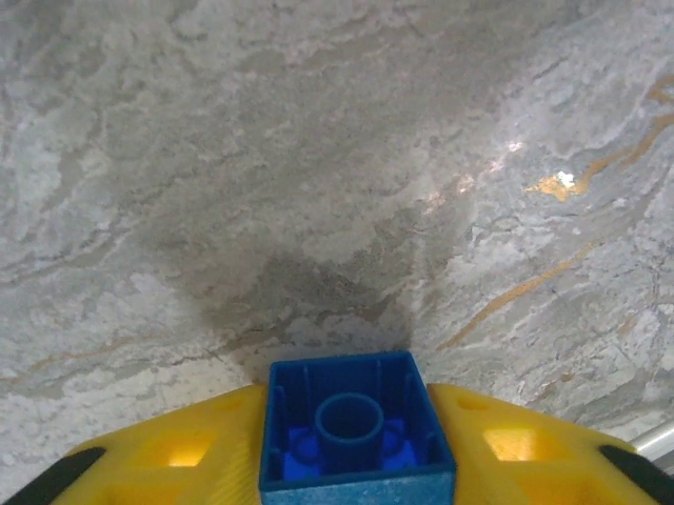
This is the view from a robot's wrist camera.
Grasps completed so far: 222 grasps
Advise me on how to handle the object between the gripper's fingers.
Keep a steady, moderate grip on its opposite sides so it doesn't slip or tilt.

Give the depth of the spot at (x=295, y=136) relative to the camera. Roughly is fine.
74 mm

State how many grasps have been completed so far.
So far, 222 grasps have been completed.

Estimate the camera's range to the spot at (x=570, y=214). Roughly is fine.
86 mm

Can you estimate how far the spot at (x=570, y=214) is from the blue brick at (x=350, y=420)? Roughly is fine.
63 mm

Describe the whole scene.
A blue plastic toy brick is held between yellow gripper fingers at the bottom of the view, with its hollow side facing the camera. Behind it is a grey, marble-like surface with pale veining and golden-brown streaks. Light reflects off the surface on the right, and a soft shadow falls near the brick.

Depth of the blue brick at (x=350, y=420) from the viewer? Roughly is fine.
86 mm

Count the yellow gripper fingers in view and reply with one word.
Two

